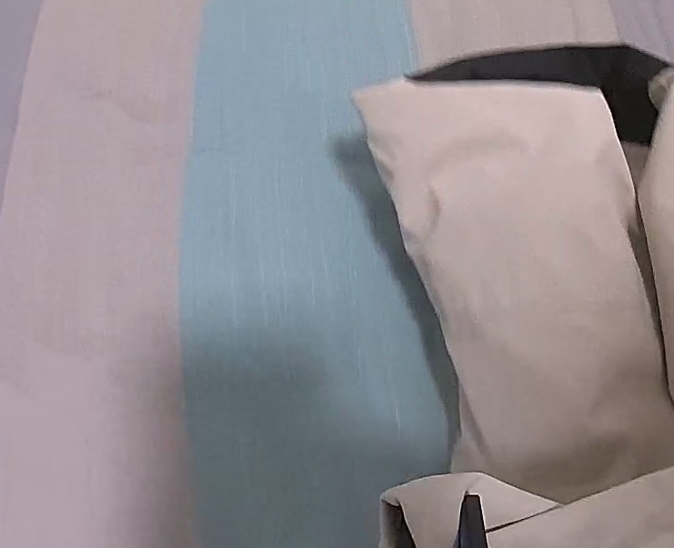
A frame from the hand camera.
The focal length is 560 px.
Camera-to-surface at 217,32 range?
369 millimetres.
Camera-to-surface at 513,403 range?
223 millimetres.
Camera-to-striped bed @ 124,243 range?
310 millimetres.
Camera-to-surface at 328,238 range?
299 millimetres.
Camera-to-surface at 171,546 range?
255 millimetres.
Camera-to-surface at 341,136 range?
325 millimetres.
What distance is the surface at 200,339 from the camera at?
285 millimetres.
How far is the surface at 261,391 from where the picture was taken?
275 millimetres.
